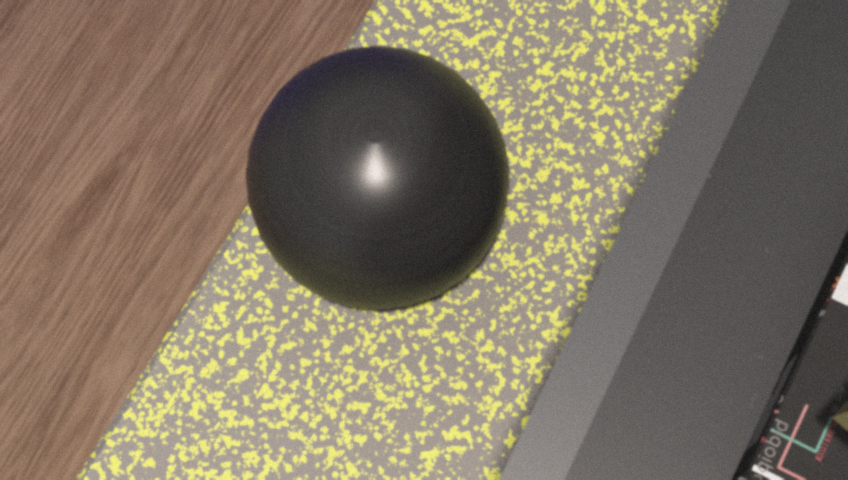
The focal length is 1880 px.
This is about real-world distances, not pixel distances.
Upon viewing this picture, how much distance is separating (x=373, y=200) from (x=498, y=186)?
32 millimetres

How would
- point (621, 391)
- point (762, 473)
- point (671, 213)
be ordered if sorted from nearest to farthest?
point (671, 213) → point (762, 473) → point (621, 391)

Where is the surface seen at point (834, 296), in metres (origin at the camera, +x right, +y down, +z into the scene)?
(0.093, 0.013, 0.425)

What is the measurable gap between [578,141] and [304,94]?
0.084 meters

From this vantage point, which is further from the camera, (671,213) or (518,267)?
(518,267)

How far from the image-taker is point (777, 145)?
1.519ft

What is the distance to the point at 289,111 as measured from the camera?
413 mm

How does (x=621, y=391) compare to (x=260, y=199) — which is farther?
(x=621, y=391)

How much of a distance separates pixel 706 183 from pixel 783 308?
1.41 inches

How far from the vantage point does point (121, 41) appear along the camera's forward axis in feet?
4.689

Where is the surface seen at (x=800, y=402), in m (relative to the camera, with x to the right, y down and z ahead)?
(0.084, 0.036, 0.419)

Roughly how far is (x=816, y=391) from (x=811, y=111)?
0.081m

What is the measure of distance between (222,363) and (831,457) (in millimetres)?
144

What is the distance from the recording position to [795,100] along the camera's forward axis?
46.6 cm

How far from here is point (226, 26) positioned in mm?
1433

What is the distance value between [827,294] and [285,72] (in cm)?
102.4

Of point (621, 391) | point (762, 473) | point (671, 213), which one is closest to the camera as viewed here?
point (671, 213)

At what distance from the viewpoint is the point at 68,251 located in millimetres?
1386

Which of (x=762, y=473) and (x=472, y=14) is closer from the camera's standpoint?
(x=762, y=473)

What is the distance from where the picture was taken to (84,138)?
4.622 feet

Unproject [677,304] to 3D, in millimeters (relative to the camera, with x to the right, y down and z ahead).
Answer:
(61, 15, 452)

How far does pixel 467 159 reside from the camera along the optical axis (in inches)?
16.12

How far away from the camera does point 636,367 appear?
17.65 inches
